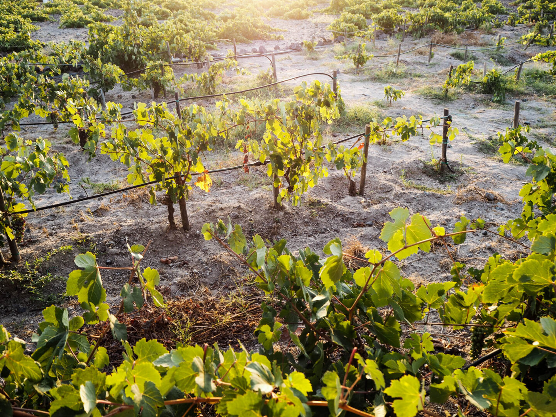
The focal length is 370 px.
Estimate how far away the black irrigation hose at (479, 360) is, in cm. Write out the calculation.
Edge pixels: (462, 369), (501, 349)
True size ≈ 20.0 cm
Size in pixels = √((501 - 462)² + (369 - 349)²) = 44 px
Distance = focal length × true size / size in pixels = 370 × 20.0 / 44 = 168.2 cm
